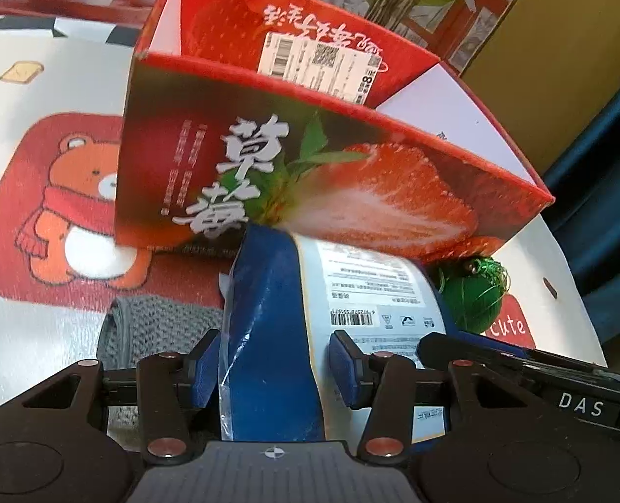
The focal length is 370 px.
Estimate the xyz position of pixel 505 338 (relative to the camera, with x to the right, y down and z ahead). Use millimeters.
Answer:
(192, 84, 318)

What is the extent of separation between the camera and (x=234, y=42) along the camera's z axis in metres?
0.304

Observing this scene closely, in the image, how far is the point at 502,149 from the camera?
0.284 m

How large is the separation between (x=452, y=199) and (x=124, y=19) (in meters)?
0.570

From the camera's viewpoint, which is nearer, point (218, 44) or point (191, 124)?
point (191, 124)

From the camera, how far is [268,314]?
0.493 feet

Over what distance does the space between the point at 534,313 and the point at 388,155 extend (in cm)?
32.0

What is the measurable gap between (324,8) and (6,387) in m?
0.379

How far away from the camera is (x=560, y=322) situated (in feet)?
1.303

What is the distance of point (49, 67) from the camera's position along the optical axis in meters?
0.262

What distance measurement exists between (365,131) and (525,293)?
33.7 centimetres

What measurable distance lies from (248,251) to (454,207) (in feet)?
0.445

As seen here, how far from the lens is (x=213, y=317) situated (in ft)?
0.588

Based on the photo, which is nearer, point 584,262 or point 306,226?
point 306,226

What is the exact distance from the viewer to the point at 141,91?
0.125m

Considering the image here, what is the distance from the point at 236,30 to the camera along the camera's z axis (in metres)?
0.295

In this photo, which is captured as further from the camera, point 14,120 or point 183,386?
point 14,120

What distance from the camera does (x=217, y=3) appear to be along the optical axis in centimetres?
26.9

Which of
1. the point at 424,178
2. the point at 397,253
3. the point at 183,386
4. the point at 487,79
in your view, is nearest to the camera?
the point at 183,386

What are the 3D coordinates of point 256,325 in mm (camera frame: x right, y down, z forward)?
(-21, 30, 146)

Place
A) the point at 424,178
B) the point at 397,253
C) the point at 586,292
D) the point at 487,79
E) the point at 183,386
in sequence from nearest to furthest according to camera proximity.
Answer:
the point at 183,386 < the point at 424,178 < the point at 397,253 < the point at 586,292 < the point at 487,79

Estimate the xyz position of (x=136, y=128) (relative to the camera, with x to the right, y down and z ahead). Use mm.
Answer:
(-72, -53, 138)

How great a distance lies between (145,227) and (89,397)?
0.452ft
